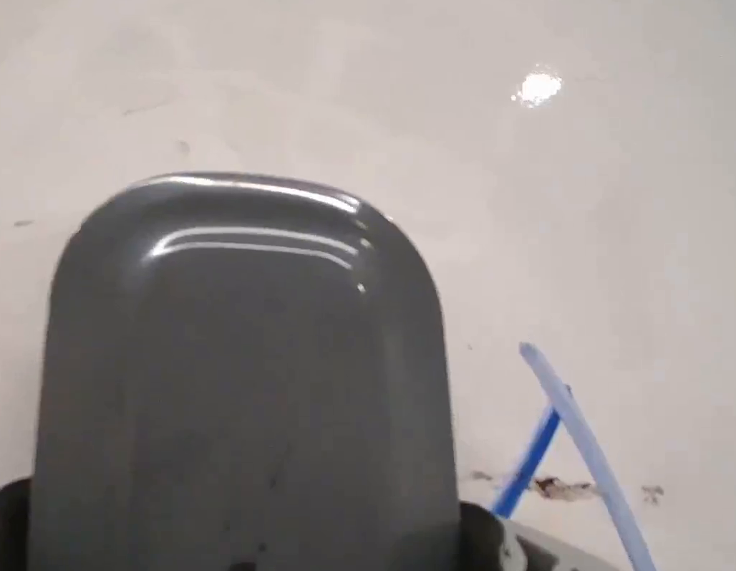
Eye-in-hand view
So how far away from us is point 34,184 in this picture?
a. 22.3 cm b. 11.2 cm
b.
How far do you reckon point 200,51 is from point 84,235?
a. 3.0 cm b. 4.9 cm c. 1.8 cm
b.
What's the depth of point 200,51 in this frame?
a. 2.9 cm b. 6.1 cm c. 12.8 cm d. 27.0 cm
c.
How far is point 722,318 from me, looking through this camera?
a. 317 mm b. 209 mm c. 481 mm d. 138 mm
d.
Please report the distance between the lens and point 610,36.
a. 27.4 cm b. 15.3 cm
b.
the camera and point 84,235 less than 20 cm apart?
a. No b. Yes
b.
